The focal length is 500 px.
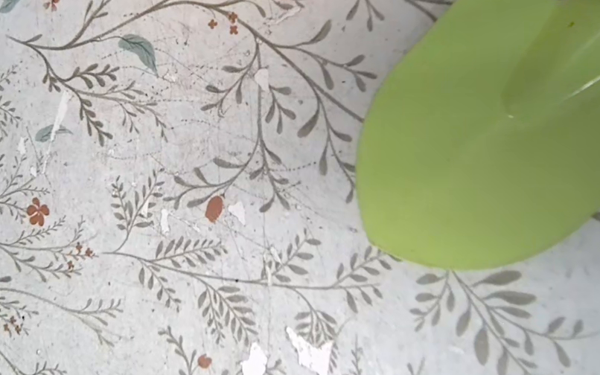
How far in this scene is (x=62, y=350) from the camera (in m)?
0.248

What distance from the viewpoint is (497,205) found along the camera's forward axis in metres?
0.178

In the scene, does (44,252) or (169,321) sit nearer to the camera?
(169,321)

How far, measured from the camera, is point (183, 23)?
0.714 feet

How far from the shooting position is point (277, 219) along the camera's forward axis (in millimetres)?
209

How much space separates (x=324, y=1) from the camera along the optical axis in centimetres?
19.7

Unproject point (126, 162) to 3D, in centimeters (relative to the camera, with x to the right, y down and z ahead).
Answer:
(-8.3, -1.2, 23.1)

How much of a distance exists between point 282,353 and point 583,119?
0.439ft

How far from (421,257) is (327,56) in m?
0.079

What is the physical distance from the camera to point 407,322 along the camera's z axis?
0.196 m

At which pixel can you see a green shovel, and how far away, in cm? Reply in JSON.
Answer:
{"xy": [515, 129], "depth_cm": 17.6}

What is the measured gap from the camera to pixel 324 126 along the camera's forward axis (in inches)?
7.90

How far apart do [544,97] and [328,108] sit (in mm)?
74

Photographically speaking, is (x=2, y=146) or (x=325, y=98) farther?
(x=2, y=146)

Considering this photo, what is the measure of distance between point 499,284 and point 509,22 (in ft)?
0.272

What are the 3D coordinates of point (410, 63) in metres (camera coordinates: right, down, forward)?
(0.039, -0.043, 0.183)

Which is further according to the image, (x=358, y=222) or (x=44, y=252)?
(x=44, y=252)

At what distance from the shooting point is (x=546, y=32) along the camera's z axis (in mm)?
170
